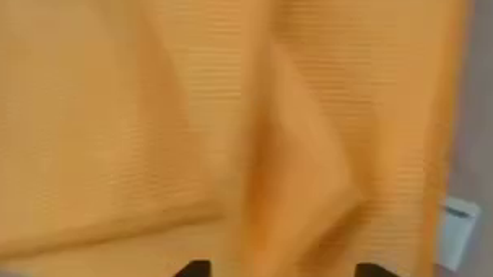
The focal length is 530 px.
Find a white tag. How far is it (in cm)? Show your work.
Location: (456, 230)
Opposite edges: (447, 271), (465, 201)
Size in pixels = √((465 − 447)² + (271 − 201)²) = 72 px
True size ≈ 2.1 cm
Distance from the camera = focal length × true size ÷ size in pixels = 530 × 2.1 ÷ 72 = 15.5 cm
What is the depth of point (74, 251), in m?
0.169
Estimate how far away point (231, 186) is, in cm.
15.4
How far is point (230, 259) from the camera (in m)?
0.157
